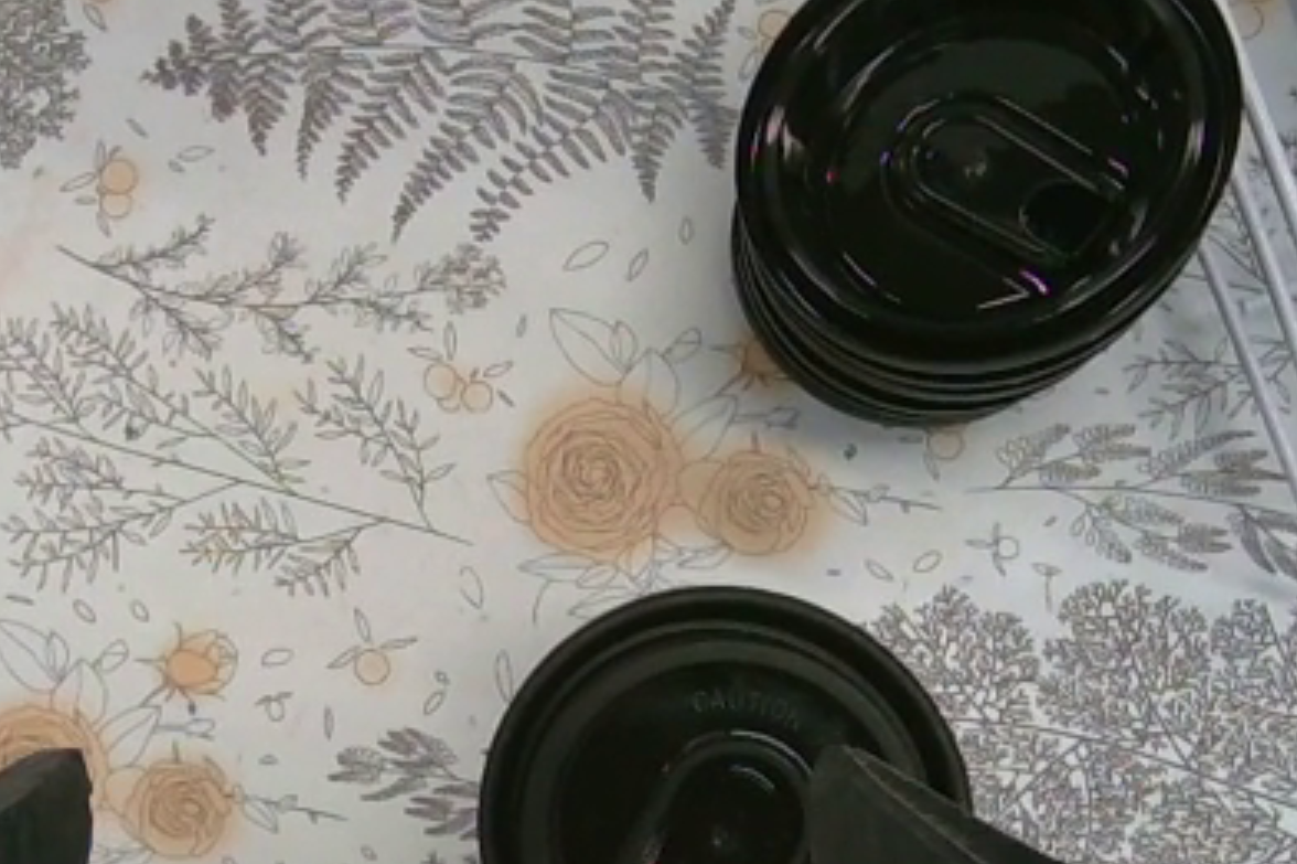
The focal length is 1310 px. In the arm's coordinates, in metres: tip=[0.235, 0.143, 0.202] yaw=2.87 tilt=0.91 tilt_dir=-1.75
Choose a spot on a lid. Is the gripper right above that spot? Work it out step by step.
Lid: at (643, 796)
Where the gripper would land: (513, 730)
Gap right in the image ≈ 0.024 m
Gap up in the image ≈ -0.011 m
Image right, in the arm's axes = (cos(yaw), sin(yaw)) = (cos(2.87), sin(2.87)) = (-0.963, 0.268)
Image up, in the arm's axes = (-sin(yaw), cos(yaw)) = (-0.268, -0.963)
Move = gap right × image right + gap up × image up = 0.024 × (-0.963, 0.268) + (-0.011) × (-0.268, -0.963) = (-0.020, 0.017) m
New position = tip + move = (0.235, 0.143) + (-0.020, 0.017) = (0.215, 0.160) m
Distance to move = √((-0.020)² + 0.017²) = 0.026 m
Lined up (within 0.02 m)? 0.026 ≥ 0.02, so no
